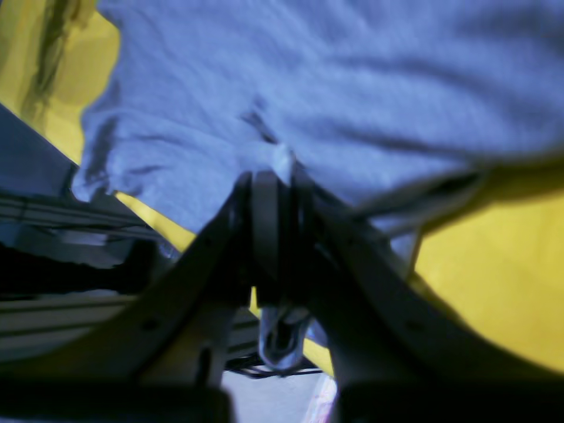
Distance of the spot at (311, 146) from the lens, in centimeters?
Depth: 15 cm.
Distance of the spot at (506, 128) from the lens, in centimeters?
Depth: 12 cm.
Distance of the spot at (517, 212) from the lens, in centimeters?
Depth: 15 cm.
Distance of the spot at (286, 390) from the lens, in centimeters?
Depth: 104 cm.
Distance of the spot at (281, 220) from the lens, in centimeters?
Depth: 10 cm.
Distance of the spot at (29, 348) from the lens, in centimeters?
Depth: 20 cm.
